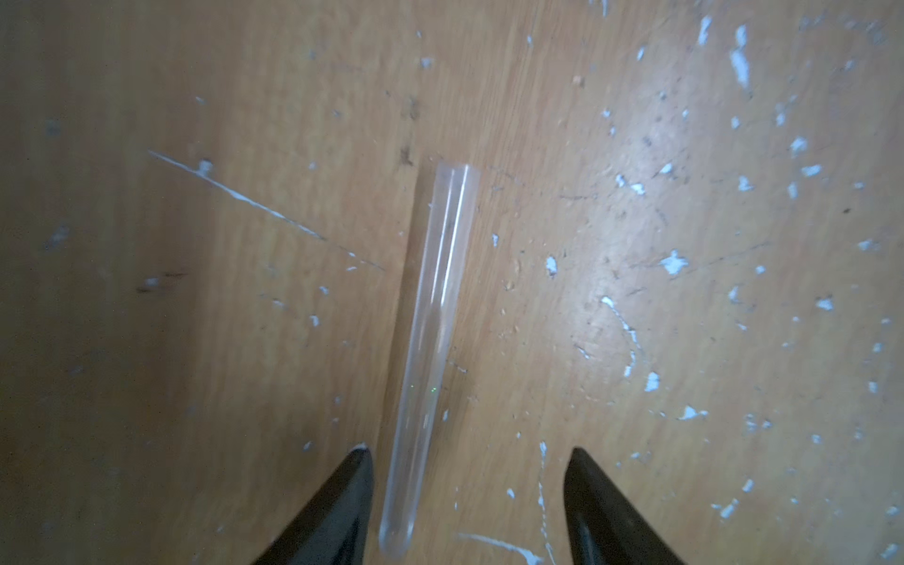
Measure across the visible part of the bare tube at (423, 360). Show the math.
True span ≈ 1.6 cm
Edges: (406, 357), (445, 364)
Span in the image = √((445 − 406)² + (364 − 357)²) = 40 px
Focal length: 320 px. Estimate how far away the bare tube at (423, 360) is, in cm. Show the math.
Distance from the camera = focal length × true span / span in the image = 320 × 1.6 / 40 = 12.8 cm
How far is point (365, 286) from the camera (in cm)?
12.0
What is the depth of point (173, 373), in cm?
11.8
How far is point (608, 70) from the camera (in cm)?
11.7
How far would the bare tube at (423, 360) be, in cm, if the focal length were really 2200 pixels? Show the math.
Distance from the camera = focal length × true span / span in the image = 2200 × 1.6 / 40 = 88.0 cm
